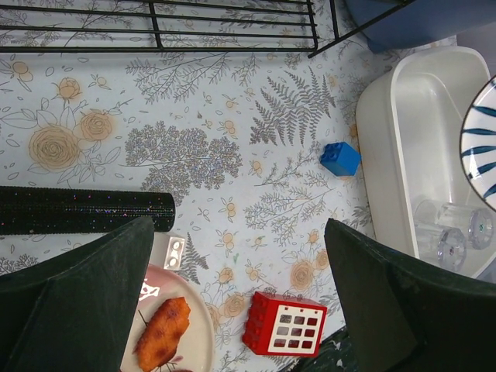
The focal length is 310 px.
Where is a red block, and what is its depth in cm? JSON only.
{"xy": [284, 325], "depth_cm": 35.8}
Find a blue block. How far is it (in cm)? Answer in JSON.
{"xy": [339, 158], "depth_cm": 39.9}
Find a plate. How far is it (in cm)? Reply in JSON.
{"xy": [163, 284], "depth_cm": 31.1}
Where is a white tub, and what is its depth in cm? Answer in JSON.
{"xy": [411, 111], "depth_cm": 52.1}
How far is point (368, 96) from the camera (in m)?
0.424
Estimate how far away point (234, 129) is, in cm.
35.8
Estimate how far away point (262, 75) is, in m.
0.376
